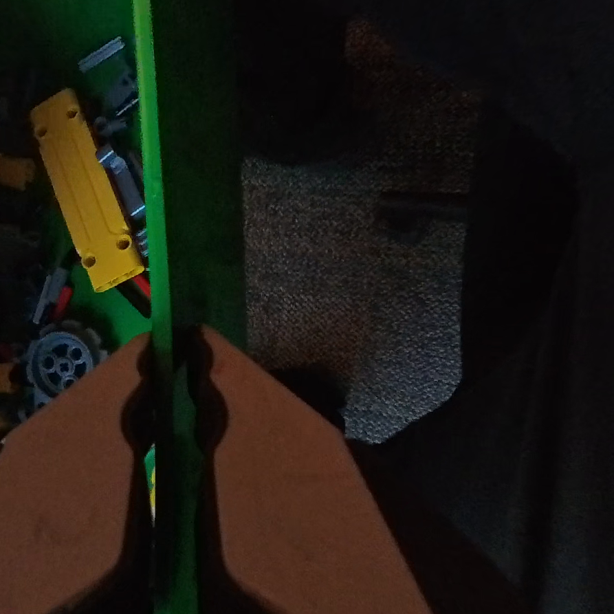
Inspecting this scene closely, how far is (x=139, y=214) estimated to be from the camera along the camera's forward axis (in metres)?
0.21

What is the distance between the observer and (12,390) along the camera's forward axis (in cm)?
20.3

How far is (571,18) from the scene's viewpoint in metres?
0.21

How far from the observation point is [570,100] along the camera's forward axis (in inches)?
8.65

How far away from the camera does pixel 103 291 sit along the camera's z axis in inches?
8.72

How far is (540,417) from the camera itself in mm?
208

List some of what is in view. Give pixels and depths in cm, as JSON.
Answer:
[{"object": "yellow panel", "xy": [89, 199], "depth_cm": 21.1}, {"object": "grey gear wheel", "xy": [63, 363], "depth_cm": 20.9}, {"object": "green plastic bin", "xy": [146, 28], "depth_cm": 12.7}]

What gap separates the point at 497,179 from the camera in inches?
12.97
